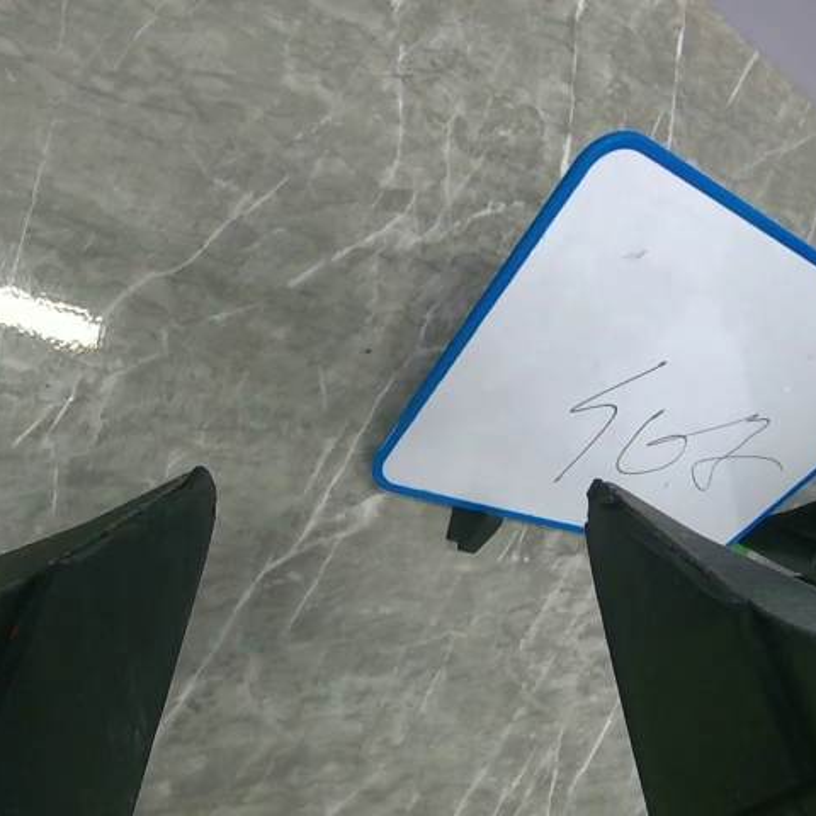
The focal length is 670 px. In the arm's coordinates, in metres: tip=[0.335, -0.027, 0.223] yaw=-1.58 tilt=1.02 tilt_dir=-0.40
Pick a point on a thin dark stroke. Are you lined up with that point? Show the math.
Thin dark stroke: pixel (583, 407)
Where the gripper would land if lowered straight down: (192, 455)
Error right in the image ≈ 0.182 m
Error up in the image ≈ 0.026 m
Image right, in the arm's axes = (cos(yaw), sin(yaw)) = (cos(-1.58), sin(-1.58)) = (-0.009, -1.000)
Image up, in the arm's axes = (-sin(yaw), cos(yaw)) = (1.000, -0.009)
Move = error right × image right + error up × image up = 0.182 × (-0.009, -1.000) + 0.026 × (1.000, -0.009) = (0.024, -0.182) m
Goal = tip + move = (0.335, -0.027) + (0.024, -0.182) = (0.359, -0.209) m
Length of the move = √(0.024² + (-0.182)²) = 0.184 m
Lined up (within 0.02 m)? 0.184 ≥ 0.02, so no
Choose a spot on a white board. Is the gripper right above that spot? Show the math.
White board: pixel (662, 347)
Where the gripper would land if lowered straight down: (192, 455)
Error right in the image ≈ 0.203 m
Error up in the image ≈ 0.056 m
Image right, in the arm's axes = (cos(yaw), sin(yaw)) = (cos(-1.58), sin(-1.58)) = (-0.009, -1.000)
Image up, in the arm's axes = (-sin(yaw), cos(yaw)) = (1.000, -0.009)
Move = error right × image right + error up × image up = 0.203 × (-0.009, -1.000) + 0.056 × (1.000, -0.009) = (0.054, -0.204) m
Goal = tip + move = (0.335, -0.027) + (0.054, -0.204) = (0.389, -0.231) m
Length of the move = √(0.054² + (-0.204)²) = 0.211 m
Lined up (within 0.02 m)? 0.211 ≥ 0.02, so no
